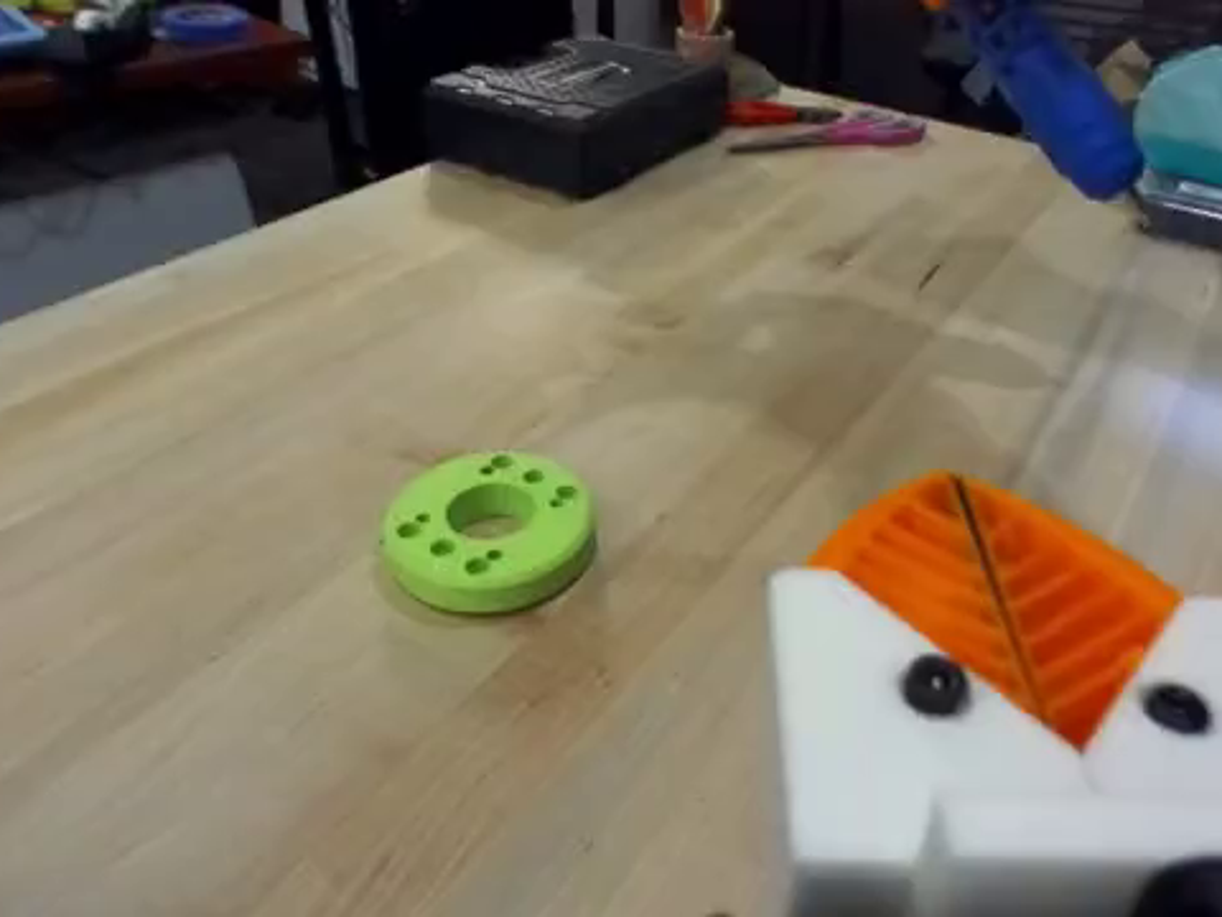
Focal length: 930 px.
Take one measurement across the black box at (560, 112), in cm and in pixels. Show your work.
True size ≈ 23.6 cm
Opposite edges: (429, 86), (704, 141)
Size in pixels = √((704 − 429)² + (141 − 86)²) = 280 px
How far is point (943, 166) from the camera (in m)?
0.840
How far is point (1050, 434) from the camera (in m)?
0.512
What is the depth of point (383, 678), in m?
0.356
